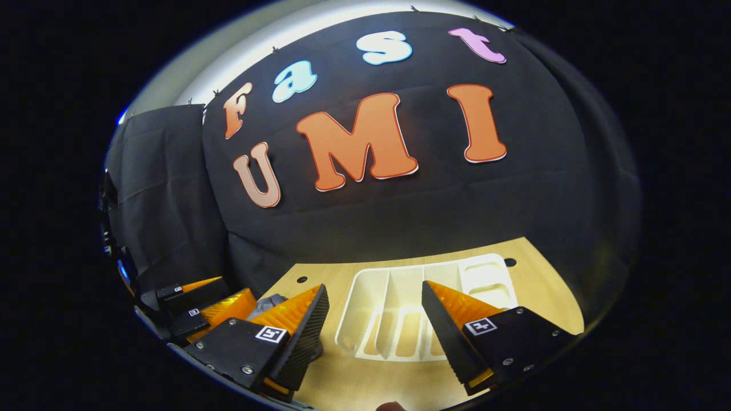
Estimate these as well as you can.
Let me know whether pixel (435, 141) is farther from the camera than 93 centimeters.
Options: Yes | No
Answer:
No
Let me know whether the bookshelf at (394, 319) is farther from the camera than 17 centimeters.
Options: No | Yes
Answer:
Yes
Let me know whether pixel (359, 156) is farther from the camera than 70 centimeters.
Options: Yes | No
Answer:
No
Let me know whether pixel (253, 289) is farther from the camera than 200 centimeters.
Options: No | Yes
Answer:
No
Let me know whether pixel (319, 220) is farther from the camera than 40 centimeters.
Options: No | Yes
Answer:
Yes
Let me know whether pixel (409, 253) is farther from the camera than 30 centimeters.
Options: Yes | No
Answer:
Yes
